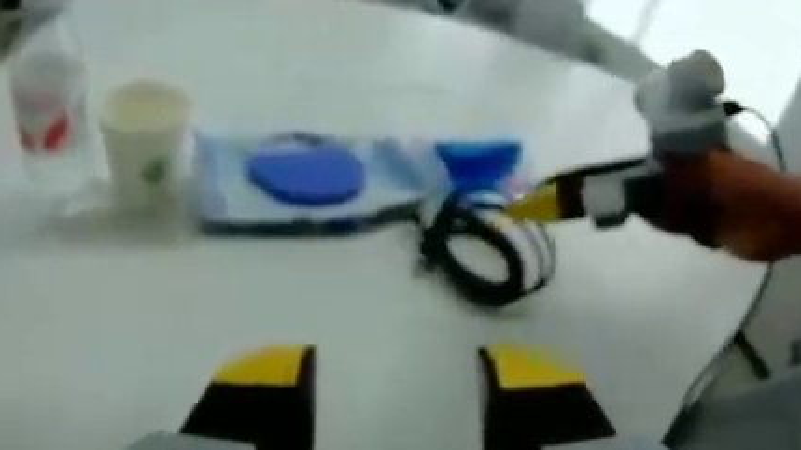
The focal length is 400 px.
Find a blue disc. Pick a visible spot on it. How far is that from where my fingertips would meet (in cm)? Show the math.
Where the fingertips would meet: pixel (383, 339), depth: about 12.4 cm
Blue disc: pixel (305, 170), depth: about 35.0 cm
Ahead = object depth - fingertip depth = 35.0 - 12.4 = 22.6 cm
Right of the fingertips: about -7.5 cm
Down from the fingertips: about -6.4 cm
Total distance = sqrt(ahead^2 + right^2 + down^2) = sqrt(22.6^2 + (-7.5)^2 + (-6.4)^2) = 24.7 cm
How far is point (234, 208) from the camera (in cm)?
28.9
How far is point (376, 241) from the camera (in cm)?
32.7
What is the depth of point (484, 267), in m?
0.342
